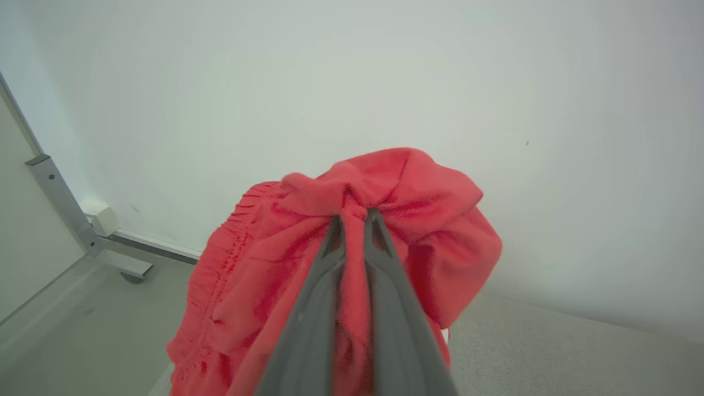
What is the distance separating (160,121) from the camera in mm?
542

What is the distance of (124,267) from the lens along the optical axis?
0.768m

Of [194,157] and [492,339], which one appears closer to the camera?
[492,339]

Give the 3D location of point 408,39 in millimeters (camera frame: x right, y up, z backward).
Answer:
(85, 263, -402)

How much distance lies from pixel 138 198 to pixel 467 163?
2.583 ft

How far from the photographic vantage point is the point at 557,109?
0.424 metres

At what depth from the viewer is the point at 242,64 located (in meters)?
0.457

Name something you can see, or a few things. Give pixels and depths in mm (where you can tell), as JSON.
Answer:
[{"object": "frame leg", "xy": [61, 198], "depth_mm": 650}, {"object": "wall", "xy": [494, 82], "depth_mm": 418}, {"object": "garment", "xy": [417, 187]}]

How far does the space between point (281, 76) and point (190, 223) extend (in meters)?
0.461

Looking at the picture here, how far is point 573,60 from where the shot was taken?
0.383 m

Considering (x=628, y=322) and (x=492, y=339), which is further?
(x=628, y=322)

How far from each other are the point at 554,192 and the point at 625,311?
0.436m

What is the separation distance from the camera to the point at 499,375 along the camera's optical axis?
0.375 m

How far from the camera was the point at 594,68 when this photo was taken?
1.258 ft

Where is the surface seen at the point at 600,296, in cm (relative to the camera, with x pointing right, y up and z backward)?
(60.3, -20.8, -62.2)

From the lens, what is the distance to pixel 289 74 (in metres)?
0.456

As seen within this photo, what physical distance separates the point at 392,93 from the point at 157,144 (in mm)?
516
